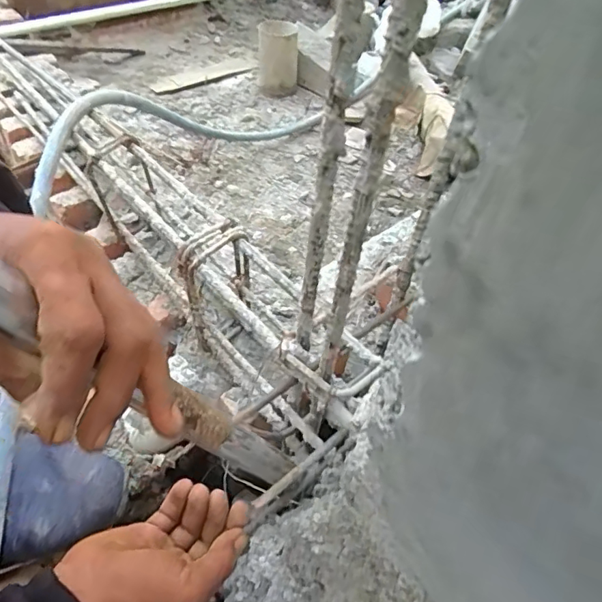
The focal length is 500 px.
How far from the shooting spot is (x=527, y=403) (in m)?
0.15

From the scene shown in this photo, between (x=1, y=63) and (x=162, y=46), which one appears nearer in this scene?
(x=1, y=63)

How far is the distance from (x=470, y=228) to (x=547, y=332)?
3.4 cm

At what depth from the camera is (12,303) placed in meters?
0.20

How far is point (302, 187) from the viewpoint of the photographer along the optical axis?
98.6cm

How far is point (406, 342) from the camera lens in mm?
205

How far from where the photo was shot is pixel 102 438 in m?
0.22

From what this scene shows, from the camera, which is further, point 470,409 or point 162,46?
point 162,46

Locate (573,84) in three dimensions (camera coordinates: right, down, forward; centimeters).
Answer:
(5.7, -4.5, 10.4)

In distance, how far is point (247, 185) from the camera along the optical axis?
3.181ft

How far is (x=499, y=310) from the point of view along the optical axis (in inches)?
5.54

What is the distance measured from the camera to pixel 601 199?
10.9 centimetres

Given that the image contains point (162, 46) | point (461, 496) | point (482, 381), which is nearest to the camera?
point (482, 381)

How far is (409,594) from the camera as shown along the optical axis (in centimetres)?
27.4

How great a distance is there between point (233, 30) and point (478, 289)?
155.1 centimetres

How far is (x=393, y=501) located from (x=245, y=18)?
156.7 cm

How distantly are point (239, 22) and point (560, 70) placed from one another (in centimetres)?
159.6

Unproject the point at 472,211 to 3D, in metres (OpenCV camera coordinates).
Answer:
(0.046, -0.024, 0.135)

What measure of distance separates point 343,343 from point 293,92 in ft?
3.27

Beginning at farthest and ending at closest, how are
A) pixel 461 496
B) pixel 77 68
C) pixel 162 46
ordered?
pixel 162 46
pixel 77 68
pixel 461 496

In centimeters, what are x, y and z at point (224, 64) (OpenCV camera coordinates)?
(-20.0, -62.1, 132.3)

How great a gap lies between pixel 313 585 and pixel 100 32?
4.923 ft
